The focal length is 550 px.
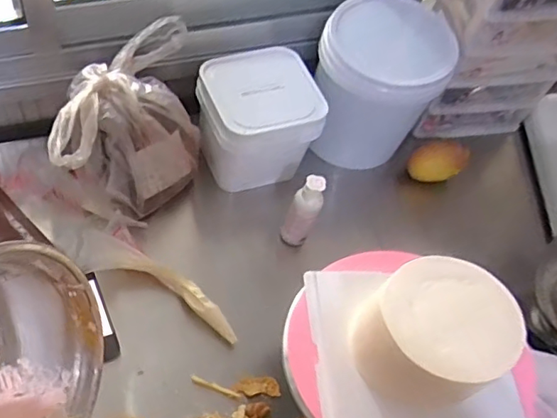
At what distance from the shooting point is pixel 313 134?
91.1cm

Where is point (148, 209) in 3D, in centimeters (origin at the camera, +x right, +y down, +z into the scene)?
(-20.7, 0.2, 86.3)

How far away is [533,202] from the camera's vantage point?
1.064 metres

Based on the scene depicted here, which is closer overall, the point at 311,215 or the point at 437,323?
the point at 437,323

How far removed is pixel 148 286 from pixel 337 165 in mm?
421

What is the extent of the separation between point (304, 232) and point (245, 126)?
0.179m

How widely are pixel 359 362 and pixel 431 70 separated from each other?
1.694 feet

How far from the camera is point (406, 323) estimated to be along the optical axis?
0.589 meters

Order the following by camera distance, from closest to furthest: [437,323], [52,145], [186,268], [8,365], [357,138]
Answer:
1. [8,365]
2. [437,323]
3. [52,145]
4. [186,268]
5. [357,138]

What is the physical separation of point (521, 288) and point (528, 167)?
0.799 feet

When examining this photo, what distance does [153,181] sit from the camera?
86.4cm

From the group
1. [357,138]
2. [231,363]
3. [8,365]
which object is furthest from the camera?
[357,138]

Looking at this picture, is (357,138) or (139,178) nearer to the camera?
(139,178)

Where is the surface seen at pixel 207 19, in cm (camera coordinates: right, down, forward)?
(-13.7, -32.1, 104.2)

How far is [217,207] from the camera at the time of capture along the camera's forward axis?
3.190 feet

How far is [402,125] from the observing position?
1012 millimetres

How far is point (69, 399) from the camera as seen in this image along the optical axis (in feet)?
1.556

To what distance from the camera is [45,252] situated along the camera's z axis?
42.1cm

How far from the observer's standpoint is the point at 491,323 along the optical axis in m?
0.601

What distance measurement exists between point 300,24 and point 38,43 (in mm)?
435

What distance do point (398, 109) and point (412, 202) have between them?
0.580 ft

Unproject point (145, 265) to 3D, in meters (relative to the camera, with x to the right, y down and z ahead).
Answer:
(-0.198, 0.083, 0.799)

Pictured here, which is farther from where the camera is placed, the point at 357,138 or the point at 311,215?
the point at 357,138
